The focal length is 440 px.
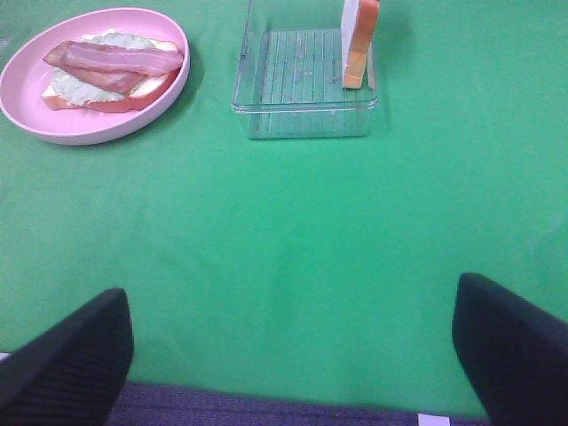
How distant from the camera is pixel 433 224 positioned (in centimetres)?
36.1

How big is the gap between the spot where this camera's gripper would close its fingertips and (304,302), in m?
0.219

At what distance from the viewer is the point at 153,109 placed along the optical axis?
441mm

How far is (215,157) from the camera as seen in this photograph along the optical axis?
0.424 m

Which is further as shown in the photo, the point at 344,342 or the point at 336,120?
the point at 336,120

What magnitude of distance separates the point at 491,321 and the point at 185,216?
1.040ft

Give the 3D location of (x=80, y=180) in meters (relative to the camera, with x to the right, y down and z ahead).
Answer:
(-0.193, -0.016, 0.423)

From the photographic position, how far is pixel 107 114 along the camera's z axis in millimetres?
465

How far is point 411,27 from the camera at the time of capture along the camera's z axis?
504 mm

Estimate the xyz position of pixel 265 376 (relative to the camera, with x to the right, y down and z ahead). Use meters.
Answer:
(-0.013, 0.123, 0.307)

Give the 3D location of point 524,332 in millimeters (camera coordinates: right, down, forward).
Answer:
(48, 27, 89)

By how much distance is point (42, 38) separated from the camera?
526mm

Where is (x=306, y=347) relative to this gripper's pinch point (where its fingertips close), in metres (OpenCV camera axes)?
(0.016, 0.075, 0.195)

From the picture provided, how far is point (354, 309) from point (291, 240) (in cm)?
7.5

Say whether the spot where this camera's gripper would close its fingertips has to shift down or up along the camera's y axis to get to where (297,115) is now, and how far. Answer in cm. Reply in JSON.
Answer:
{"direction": "up", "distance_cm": 10.6}

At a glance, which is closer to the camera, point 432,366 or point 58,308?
point 432,366

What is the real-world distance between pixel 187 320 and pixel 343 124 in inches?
8.55

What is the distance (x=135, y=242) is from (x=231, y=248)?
0.275 ft

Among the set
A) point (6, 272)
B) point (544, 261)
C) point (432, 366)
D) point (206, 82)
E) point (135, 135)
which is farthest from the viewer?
point (206, 82)

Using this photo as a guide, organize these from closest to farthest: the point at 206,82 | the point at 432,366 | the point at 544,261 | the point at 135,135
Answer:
the point at 432,366
the point at 544,261
the point at 135,135
the point at 206,82

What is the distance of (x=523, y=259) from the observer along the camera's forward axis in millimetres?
336

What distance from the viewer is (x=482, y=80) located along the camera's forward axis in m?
0.447

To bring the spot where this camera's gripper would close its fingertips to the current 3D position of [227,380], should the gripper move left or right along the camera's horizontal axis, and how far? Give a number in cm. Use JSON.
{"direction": "left", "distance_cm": 3.9}

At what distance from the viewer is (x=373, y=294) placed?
0.332 m

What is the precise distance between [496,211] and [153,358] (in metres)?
0.288

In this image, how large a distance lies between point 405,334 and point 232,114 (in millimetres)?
268
